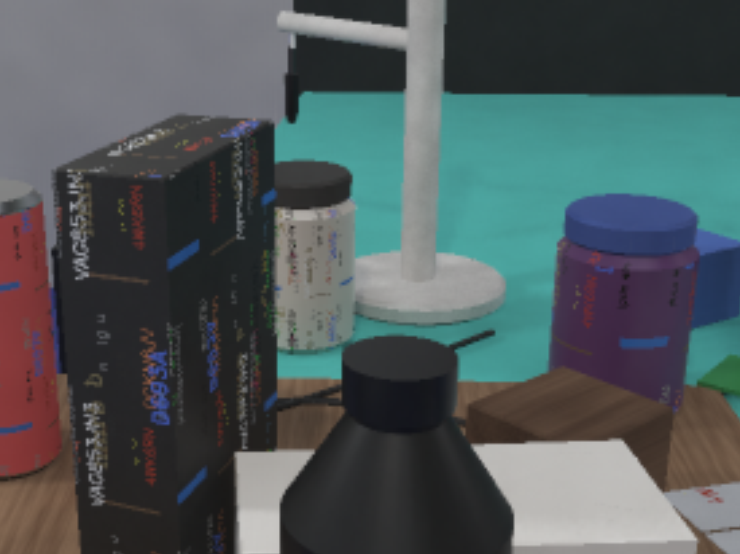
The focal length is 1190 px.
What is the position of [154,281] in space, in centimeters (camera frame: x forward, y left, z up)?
(36.7, 6.7, -0.1)

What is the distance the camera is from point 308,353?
2.275 feet

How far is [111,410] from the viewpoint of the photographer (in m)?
0.387

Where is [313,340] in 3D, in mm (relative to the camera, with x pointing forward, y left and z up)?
(687, 33, -36)

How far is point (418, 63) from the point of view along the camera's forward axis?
0.733 metres

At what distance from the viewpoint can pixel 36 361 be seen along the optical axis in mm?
525

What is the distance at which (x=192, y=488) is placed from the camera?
1.316 feet

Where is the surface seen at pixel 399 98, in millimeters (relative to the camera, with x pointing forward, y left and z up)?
(1446, -33, 214)

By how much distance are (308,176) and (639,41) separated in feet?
2.833

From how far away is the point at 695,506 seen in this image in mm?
539

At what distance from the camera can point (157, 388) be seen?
37.9 centimetres

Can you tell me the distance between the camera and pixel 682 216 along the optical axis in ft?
1.942

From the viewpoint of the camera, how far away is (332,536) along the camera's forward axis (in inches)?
11.91
